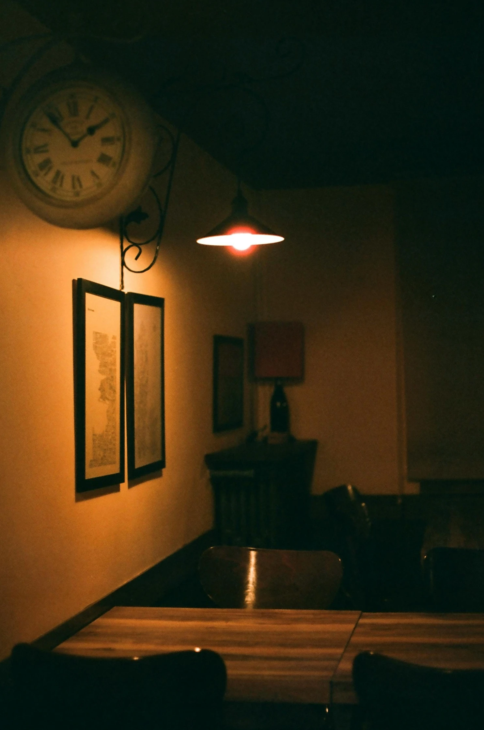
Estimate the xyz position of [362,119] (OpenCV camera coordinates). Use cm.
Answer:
(66, -133, 409)

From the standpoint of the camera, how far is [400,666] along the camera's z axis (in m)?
1.31

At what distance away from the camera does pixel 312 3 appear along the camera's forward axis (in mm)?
2699

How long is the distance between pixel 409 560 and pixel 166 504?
1.86m

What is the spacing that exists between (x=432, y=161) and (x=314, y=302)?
127cm

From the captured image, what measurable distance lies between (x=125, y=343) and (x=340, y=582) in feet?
4.43

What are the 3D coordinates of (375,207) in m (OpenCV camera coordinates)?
(0.97, -1.14, 5.45)

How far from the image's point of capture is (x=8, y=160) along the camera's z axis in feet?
6.36

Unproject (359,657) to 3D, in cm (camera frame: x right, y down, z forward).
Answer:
(21, 52, 134)

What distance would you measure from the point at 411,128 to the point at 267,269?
5.41ft

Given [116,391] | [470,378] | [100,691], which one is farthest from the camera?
[470,378]

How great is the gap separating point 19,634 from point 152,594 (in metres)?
1.14

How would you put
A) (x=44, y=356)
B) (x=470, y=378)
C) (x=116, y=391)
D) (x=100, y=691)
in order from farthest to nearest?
(x=470, y=378) > (x=116, y=391) > (x=44, y=356) > (x=100, y=691)

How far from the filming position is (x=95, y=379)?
2.86m

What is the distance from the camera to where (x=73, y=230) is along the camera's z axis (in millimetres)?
2627

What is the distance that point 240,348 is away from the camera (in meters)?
5.16

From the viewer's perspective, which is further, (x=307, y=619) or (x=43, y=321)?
(x=43, y=321)

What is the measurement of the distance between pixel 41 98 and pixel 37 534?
1.35 metres

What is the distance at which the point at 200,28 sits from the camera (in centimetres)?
286

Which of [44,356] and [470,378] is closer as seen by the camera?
[44,356]

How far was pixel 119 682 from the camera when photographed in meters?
1.32

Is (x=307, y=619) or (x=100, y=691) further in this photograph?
(x=307, y=619)

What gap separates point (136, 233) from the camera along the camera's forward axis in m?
3.37
